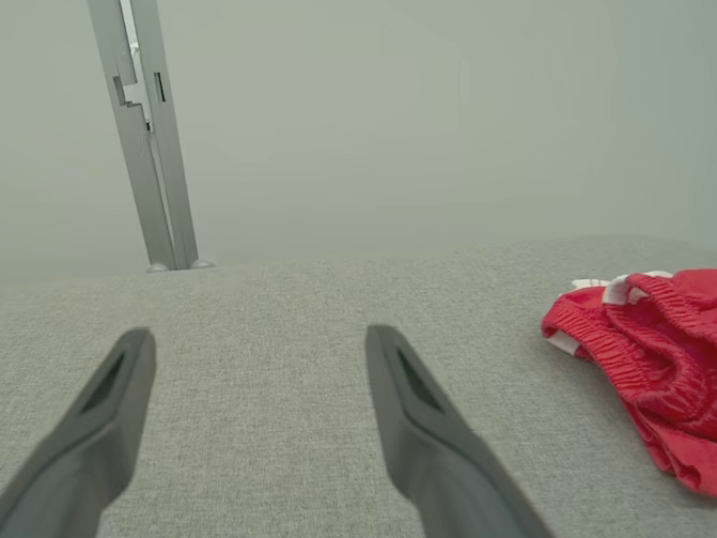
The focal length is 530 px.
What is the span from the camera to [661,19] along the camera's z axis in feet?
2.341

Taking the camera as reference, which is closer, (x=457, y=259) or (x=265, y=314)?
(x=265, y=314)

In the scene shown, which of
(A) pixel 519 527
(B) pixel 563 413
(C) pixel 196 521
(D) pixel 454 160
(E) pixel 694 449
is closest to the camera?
(A) pixel 519 527

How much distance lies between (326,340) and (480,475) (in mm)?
266

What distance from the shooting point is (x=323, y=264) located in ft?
1.516

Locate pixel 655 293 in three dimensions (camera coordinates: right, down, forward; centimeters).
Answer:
(15.0, 1.4, 30.6)

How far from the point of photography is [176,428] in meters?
0.262

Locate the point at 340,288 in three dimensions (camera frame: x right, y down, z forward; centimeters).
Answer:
(-1.5, 1.6, 41.2)

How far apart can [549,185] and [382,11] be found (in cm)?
32.7

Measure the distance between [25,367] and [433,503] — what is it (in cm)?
32.0

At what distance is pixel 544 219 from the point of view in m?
0.815

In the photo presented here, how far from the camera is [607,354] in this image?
0.298 m

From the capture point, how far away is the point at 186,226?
73.3cm

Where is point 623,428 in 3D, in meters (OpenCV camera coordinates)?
(0.127, 0.079, 0.284)

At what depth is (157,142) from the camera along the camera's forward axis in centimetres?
67.5

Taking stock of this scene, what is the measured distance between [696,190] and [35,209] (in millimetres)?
920

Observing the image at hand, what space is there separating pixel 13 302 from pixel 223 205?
36.9 cm

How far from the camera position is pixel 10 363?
0.307 metres

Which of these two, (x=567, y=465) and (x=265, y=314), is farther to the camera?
(x=265, y=314)

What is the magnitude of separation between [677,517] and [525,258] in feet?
0.824

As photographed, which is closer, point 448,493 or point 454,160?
point 448,493

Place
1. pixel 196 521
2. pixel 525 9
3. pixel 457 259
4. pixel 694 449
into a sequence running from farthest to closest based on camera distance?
1. pixel 525 9
2. pixel 457 259
3. pixel 694 449
4. pixel 196 521

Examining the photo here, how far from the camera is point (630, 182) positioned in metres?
0.808
